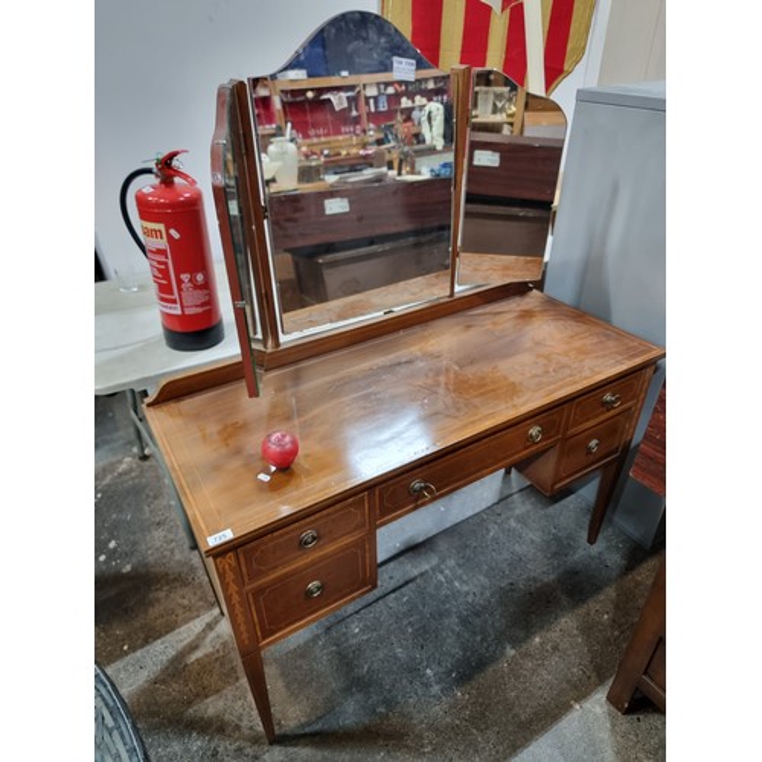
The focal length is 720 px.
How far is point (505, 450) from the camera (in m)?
1.72
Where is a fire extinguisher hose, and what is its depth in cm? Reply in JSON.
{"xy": [124, 204], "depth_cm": 213.1}
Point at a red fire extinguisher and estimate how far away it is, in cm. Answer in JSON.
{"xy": [177, 255], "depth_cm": 182.2}
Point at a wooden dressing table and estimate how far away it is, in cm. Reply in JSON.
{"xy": [372, 397], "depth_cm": 171.3}
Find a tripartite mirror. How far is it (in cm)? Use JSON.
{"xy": [374, 191], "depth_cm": 178.1}
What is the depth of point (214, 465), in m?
1.52
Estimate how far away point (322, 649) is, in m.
2.02
